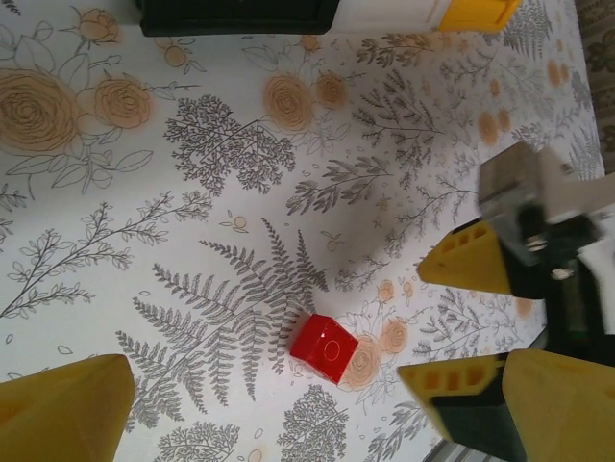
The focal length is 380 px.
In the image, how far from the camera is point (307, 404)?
0.252m

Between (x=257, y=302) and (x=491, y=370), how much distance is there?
0.443 feet

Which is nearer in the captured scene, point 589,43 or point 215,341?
point 215,341

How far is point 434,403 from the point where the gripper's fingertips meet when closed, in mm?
111

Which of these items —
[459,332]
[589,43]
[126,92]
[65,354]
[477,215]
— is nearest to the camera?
[65,354]

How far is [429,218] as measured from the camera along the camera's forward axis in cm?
34.0

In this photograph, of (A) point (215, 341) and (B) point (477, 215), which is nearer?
(A) point (215, 341)

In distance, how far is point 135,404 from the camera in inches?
7.52

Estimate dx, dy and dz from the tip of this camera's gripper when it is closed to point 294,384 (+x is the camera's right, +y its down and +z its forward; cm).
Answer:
(-1.3, 6.7, 15.4)

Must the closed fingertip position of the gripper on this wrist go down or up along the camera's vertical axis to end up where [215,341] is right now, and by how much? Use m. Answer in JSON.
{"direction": "down", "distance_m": 0.029}

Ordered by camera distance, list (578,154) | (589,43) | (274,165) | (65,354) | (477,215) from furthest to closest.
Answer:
(589,43) > (578,154) > (477,215) > (274,165) > (65,354)

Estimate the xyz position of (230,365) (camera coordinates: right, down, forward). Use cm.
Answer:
(-4.8, 7.9, 22.2)

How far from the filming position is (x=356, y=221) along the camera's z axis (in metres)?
0.289

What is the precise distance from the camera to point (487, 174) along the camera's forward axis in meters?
0.166

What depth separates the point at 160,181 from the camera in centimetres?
20.5

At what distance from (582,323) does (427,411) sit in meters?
0.081

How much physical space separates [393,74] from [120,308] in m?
0.278

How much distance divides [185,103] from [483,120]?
32.7cm

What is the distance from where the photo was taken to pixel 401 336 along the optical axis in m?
0.309

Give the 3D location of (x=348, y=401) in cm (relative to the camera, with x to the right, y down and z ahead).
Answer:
(2.7, 12.4, 27.3)

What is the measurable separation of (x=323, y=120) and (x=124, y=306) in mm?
180

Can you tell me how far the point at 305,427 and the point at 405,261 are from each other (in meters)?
0.152

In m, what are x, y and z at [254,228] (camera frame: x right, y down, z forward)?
(-0.036, -0.002, 0.237)

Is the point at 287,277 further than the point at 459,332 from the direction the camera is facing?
No

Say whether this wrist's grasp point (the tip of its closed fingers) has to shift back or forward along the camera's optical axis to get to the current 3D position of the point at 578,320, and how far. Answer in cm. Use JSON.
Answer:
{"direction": "forward", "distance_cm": 6.8}

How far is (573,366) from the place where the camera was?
8.0 cm

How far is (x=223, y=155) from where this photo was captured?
0.748 ft
